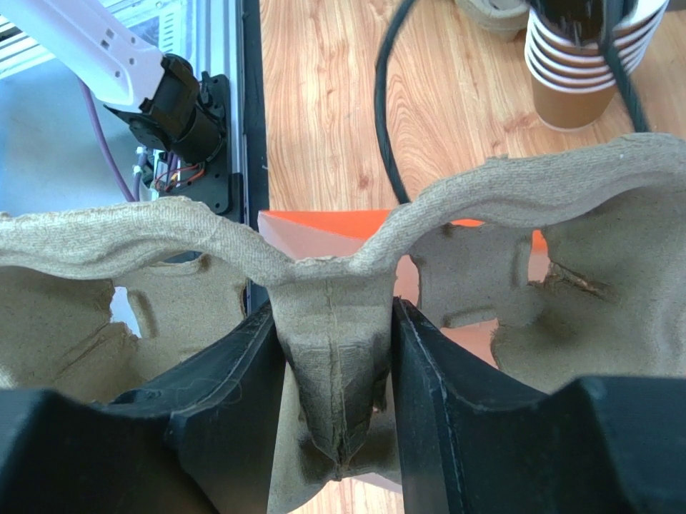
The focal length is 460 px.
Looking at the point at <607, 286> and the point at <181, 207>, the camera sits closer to the point at <181, 207>.
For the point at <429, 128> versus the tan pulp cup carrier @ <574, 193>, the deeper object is the point at <429, 128>.
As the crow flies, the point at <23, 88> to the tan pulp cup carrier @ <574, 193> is 0.921 metres.
